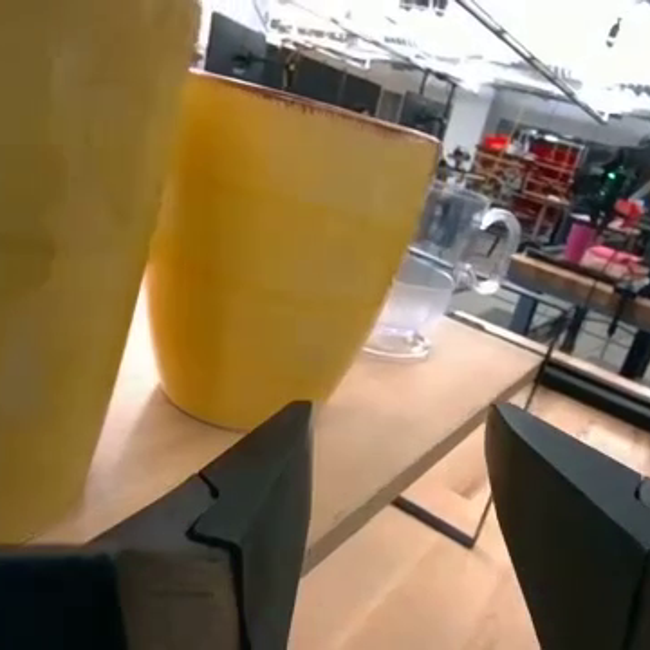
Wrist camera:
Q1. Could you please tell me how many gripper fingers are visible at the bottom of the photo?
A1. There are two gripper fingers visible.

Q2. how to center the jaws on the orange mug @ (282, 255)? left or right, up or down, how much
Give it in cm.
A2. left: 3.1 centimeters and up: 1.9 centimeters

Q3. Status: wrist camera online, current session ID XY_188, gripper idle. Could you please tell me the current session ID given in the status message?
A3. The current session ID is XY_188.

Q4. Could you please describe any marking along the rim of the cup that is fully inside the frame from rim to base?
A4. Its rim has a thin, uneven brownish edge.

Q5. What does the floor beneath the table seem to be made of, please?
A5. Wood or wood-look boards

